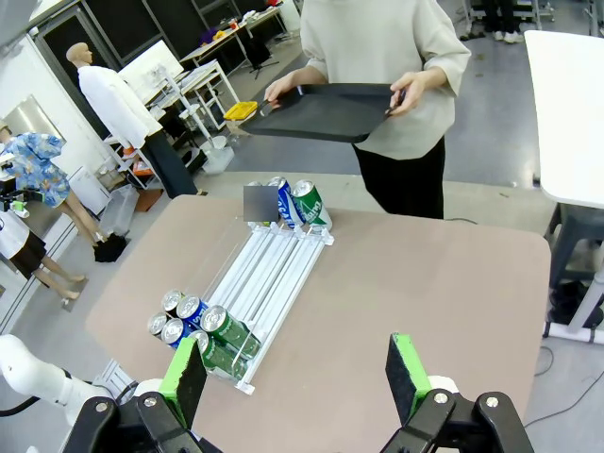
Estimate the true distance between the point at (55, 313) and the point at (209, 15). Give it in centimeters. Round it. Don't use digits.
Four hundred forty-nine centimetres.
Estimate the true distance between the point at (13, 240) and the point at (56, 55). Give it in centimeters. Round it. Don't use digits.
Two hundred thirty-three centimetres.
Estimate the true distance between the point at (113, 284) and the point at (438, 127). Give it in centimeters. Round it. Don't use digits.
One hundred ten centimetres.
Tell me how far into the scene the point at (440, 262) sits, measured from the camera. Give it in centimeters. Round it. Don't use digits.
Sixty-two centimetres.
